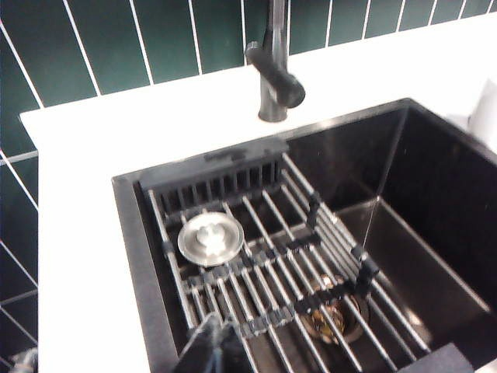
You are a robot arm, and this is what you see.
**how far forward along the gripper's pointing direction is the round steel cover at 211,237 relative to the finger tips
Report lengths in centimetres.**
Around 30.4 centimetres

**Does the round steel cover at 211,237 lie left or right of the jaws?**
Left

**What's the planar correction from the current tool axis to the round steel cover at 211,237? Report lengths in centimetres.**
Left by 5.0 centimetres, then down by 19.9 centimetres

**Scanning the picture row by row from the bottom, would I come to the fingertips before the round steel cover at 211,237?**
Yes

